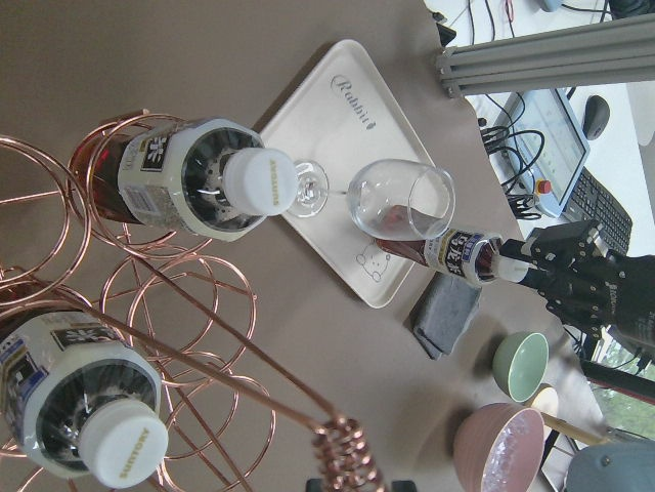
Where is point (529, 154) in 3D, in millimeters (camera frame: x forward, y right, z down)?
(934, 396, -185)

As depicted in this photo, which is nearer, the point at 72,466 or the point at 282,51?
the point at 72,466

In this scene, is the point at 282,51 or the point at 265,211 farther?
the point at 282,51

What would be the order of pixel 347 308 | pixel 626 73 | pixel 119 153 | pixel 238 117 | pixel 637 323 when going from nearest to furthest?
pixel 119 153
pixel 637 323
pixel 238 117
pixel 626 73
pixel 347 308

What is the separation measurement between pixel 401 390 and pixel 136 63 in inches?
26.04

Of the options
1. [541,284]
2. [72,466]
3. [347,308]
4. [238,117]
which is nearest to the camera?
[72,466]

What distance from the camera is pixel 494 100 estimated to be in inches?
33.00

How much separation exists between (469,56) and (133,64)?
1.453 ft

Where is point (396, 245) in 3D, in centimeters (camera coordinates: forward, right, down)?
(63.0, 9.1, -0.4)

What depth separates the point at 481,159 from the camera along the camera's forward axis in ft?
2.46

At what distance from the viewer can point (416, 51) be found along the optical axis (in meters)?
0.59

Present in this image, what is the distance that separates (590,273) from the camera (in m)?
0.41

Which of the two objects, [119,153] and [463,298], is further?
[463,298]

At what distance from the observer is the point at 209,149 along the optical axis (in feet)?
0.82

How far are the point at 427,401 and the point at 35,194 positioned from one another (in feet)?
2.42

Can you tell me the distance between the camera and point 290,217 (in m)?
0.56

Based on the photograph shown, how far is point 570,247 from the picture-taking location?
0.42 meters

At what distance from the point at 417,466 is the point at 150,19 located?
89.4cm

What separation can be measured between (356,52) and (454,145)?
0.23 m

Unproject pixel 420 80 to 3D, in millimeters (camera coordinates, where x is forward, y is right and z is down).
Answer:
(610, 118, -215)

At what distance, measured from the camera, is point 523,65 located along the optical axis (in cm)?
60.9

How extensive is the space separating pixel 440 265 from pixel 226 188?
1.209ft

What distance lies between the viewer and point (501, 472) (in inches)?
35.02
